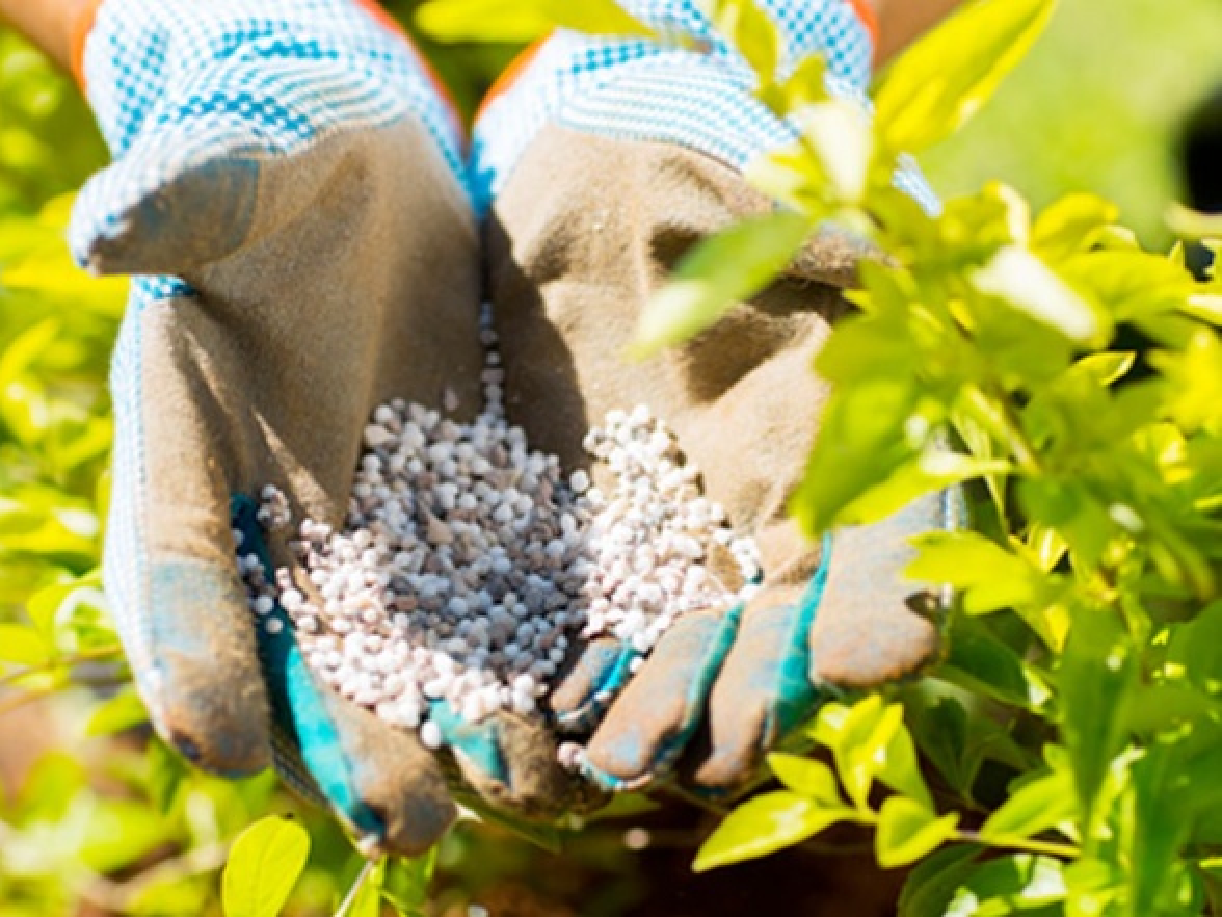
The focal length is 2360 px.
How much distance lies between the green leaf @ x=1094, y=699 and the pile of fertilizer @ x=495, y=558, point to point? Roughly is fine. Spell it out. Nineteen centimetres.
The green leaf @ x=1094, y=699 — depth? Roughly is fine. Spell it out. Forty-nine centimetres.
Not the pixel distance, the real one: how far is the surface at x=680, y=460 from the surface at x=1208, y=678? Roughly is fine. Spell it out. Eighteen centimetres.
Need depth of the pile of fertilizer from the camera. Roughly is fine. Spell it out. Sixty-three centimetres.
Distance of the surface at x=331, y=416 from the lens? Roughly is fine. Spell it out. Sixty-four centimetres.
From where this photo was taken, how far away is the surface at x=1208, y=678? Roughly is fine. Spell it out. Fifty centimetres.
